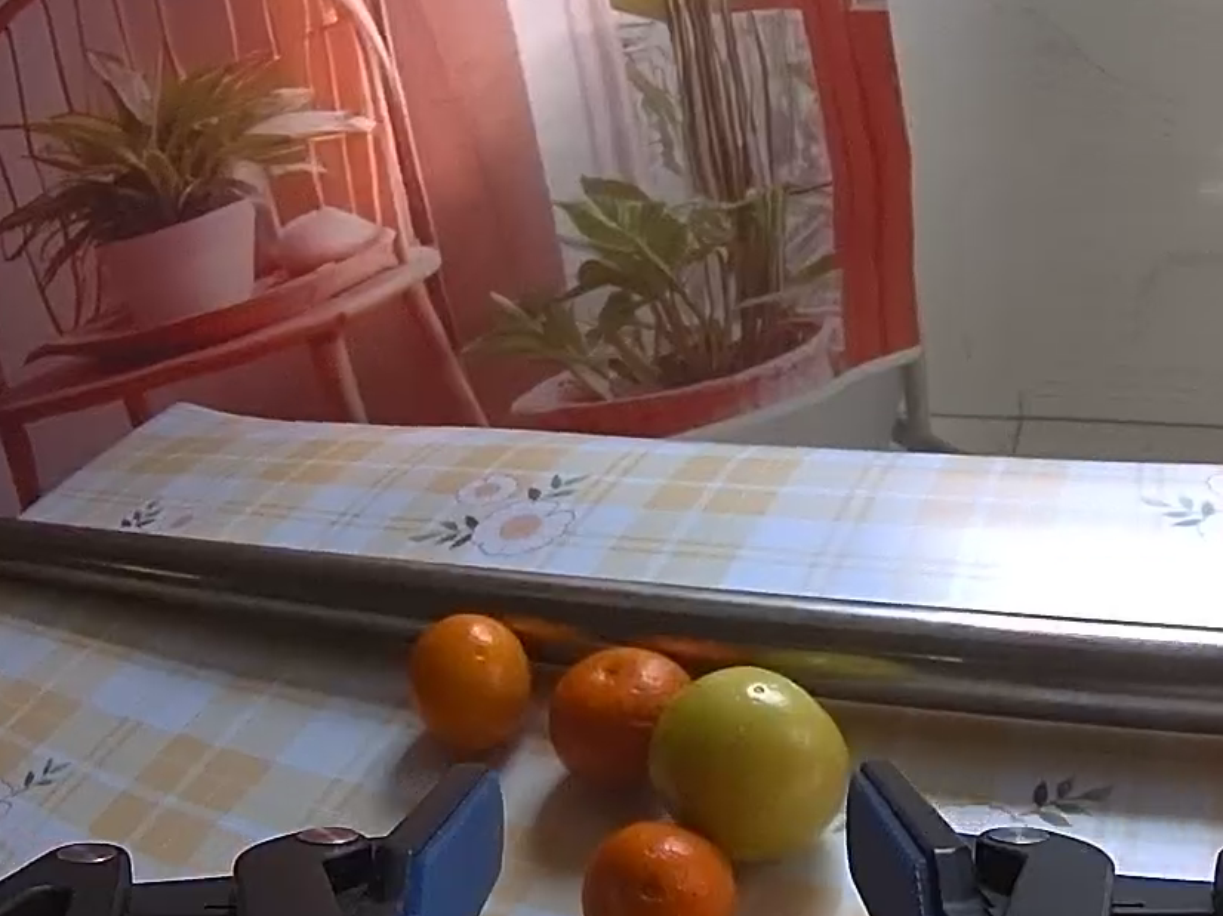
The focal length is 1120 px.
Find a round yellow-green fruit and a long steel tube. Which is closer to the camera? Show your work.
Round yellow-green fruit: at (745, 756), depth ≈ 24.9 cm
Long steel tube: at (844, 650), depth ≈ 29.7 cm
Depths: 24.9 < 29.7
Closer: round yellow-green fruit
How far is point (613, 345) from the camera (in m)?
1.063
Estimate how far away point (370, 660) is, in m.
0.369
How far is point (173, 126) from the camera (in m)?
0.813
